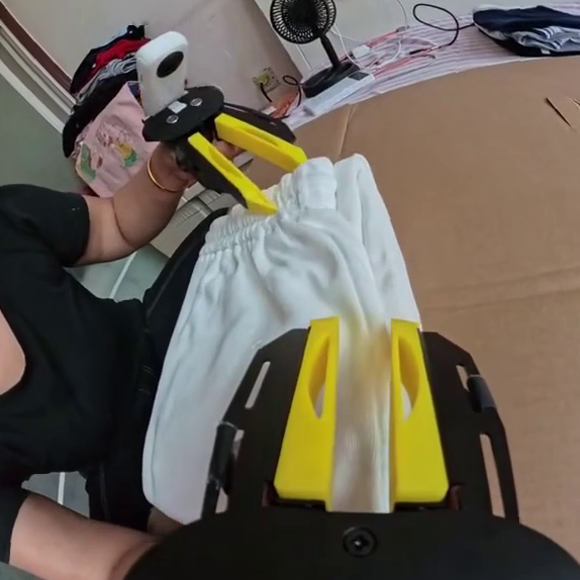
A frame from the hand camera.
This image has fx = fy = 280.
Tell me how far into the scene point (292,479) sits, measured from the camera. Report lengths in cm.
~5.9 centimetres
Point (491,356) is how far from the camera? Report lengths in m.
~0.182 metres
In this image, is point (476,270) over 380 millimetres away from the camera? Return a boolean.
False
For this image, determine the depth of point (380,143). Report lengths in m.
~0.442 metres
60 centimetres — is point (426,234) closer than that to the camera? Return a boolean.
True
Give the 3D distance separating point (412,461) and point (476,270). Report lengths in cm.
~23.5 centimetres
